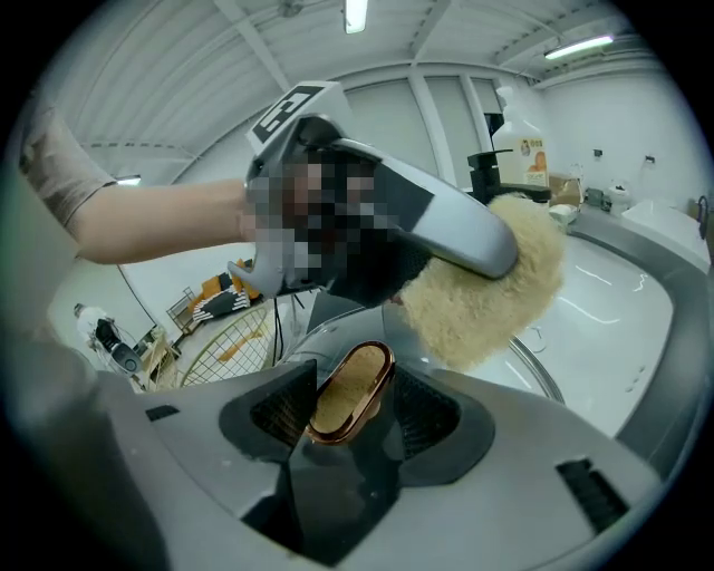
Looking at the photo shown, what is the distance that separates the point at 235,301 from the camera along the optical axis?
2.492 meters

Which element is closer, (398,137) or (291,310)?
(291,310)

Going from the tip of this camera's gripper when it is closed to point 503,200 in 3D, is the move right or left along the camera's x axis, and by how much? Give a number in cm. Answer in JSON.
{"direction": "right", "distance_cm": 10.3}

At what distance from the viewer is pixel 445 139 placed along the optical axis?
2.041 meters

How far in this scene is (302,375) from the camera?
0.213ft

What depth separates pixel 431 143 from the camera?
7.130 feet

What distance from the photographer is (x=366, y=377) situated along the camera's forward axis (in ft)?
0.334

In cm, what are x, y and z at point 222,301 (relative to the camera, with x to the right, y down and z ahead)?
(-234.2, 31.4, 251.7)

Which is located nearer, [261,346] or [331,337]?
[331,337]

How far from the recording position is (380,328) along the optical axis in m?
0.223

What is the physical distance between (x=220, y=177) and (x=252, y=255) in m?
1.506

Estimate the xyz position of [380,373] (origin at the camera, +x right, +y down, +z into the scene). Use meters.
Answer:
(0.016, 0.058, 0.101)

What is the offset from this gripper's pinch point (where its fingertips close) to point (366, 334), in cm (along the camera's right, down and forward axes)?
(2.1, 1.5, 11.5)

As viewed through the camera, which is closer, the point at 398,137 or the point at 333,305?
the point at 333,305

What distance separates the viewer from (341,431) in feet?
0.252

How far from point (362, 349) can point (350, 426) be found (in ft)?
0.176

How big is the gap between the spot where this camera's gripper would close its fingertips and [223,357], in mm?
1316

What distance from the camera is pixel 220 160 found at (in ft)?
6.516

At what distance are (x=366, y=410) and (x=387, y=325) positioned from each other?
0.474 ft

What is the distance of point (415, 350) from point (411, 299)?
0.103 metres

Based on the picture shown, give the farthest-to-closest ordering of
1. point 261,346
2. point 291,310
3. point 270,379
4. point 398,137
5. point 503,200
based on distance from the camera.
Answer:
point 398,137, point 291,310, point 261,346, point 503,200, point 270,379

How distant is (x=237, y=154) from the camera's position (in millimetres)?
1994

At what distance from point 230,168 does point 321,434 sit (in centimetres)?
349.1

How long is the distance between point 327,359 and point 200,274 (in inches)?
162.26

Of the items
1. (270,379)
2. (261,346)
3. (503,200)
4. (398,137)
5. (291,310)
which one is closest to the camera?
(270,379)

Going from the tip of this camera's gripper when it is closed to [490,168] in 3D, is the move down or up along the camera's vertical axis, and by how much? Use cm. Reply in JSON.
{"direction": "up", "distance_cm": 25.5}

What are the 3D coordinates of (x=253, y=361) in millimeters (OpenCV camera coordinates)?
(-505, 387, 719)
